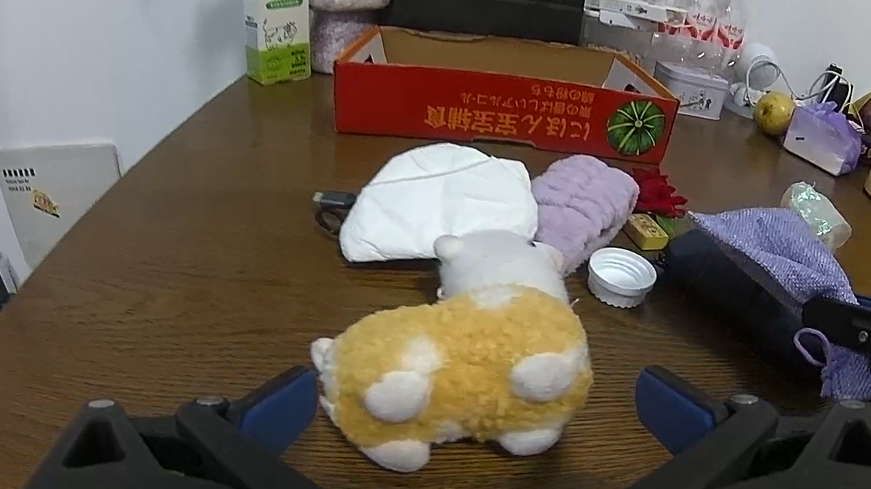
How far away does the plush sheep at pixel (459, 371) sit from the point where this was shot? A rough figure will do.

Around 17 centimeters.

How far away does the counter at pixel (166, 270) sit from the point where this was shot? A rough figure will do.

Around 26 centimeters.

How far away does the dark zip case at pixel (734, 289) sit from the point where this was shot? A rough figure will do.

Around 26 centimeters.

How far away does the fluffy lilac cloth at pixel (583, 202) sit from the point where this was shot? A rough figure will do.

Around 29 centimeters.

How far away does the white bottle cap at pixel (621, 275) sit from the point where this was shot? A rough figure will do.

Around 28 centimeters.

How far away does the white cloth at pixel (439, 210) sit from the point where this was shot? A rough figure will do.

Around 28 centimeters.

